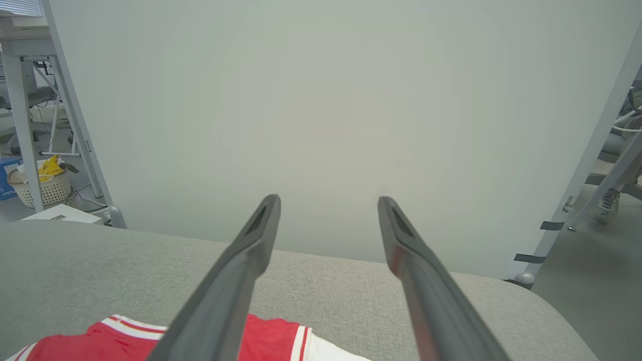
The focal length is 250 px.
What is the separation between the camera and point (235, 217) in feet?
2.192

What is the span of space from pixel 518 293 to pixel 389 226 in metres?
0.439

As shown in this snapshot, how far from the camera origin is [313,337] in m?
0.279

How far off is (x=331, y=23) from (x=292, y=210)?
1.359 feet

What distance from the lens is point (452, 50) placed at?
0.417m

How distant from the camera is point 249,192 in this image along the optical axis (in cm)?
62.6

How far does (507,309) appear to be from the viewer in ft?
1.114

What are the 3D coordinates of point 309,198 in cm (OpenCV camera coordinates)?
(-2.4, 4.7, 59.7)

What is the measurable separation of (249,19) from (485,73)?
1.451 feet

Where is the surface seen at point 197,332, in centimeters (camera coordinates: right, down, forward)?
(-2.8, 3.6, 5.6)

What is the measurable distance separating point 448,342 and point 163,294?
378 mm

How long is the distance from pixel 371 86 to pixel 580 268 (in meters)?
1.174

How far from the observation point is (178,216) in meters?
0.716

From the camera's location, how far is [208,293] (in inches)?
2.56

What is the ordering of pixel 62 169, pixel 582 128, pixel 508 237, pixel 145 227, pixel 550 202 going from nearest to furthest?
pixel 582 128, pixel 550 202, pixel 508 237, pixel 145 227, pixel 62 169

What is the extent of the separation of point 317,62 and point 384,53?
0.125 metres

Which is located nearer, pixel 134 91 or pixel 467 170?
pixel 467 170

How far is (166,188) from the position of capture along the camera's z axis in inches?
26.75

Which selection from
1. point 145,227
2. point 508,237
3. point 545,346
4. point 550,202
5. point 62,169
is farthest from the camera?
point 62,169

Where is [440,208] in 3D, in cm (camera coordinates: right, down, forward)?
(26.6, 6.4, 54.1)

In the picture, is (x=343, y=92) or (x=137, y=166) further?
(x=137, y=166)

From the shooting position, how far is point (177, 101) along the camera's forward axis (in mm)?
563

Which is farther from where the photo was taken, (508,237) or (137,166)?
(137,166)
